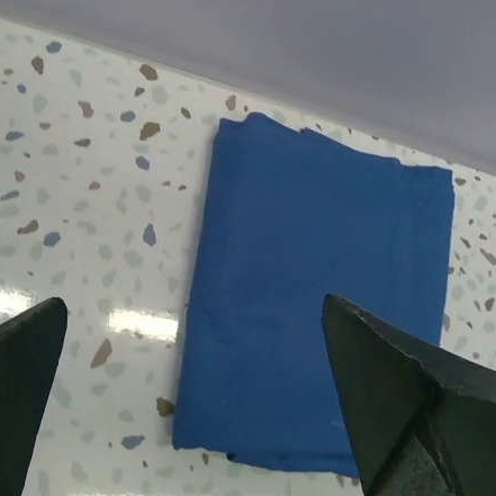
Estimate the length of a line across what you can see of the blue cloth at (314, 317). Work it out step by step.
Physical size ≈ 32.9 cm
Edge pixels: (291, 469), (341, 144)
Apparent size = √((341 - 291)² + (469 - 144)²) = 329 px
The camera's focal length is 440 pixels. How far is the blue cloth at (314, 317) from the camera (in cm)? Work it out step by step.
Distance = focal length × physical size / apparent size = 440 × 32.9 / 329 = 44.0 cm
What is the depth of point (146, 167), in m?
0.433
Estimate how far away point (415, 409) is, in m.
0.082
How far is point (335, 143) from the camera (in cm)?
48.4
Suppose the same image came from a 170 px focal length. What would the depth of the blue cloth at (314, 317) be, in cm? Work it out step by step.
Distance = focal length × physical size / apparent size = 170 × 32.9 / 329 = 17.0 cm
